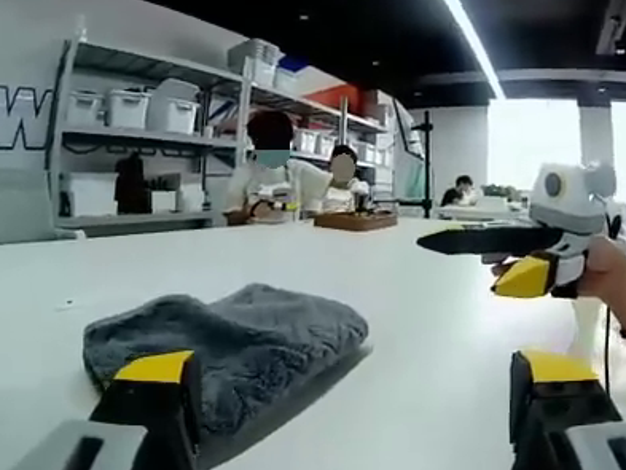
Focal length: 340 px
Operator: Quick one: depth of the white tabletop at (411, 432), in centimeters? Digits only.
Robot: 20.8
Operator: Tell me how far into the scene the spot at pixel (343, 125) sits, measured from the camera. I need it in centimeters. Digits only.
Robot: 373.8
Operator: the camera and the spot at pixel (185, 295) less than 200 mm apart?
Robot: No.
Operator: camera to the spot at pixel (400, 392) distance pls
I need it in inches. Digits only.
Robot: 10.3
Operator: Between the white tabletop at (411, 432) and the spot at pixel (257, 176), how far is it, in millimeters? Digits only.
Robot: 1555
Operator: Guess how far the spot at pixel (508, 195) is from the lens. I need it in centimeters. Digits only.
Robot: 329.4
